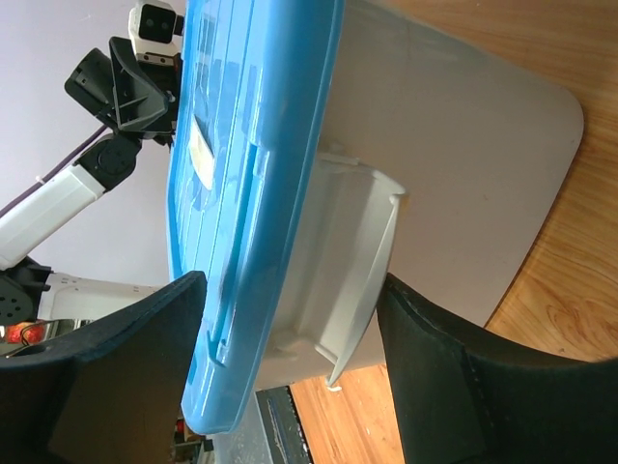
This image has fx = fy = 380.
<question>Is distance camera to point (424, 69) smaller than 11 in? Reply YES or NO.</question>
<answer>YES</answer>
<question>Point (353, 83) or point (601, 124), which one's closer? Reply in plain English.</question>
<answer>Of point (353, 83) and point (601, 124), the one nearer the lens is point (353, 83).</answer>
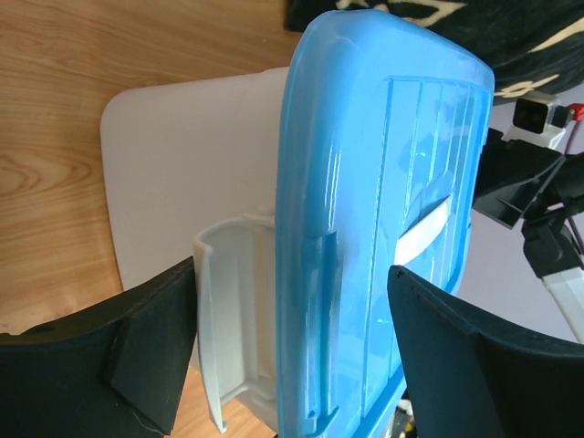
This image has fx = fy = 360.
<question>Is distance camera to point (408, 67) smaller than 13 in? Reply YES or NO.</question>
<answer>YES</answer>
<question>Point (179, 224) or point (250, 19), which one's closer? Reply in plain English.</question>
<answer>Of point (179, 224) and point (250, 19), the one nearer the lens is point (179, 224).</answer>
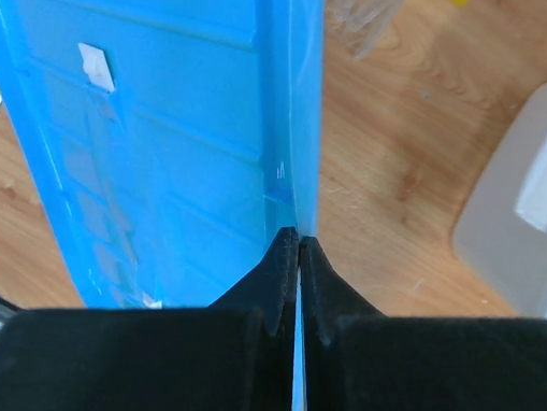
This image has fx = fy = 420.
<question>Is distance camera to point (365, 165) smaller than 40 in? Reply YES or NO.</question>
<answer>YES</answer>
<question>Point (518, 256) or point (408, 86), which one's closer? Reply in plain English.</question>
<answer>Of point (518, 256) and point (408, 86), the one nearer the lens is point (518, 256).</answer>
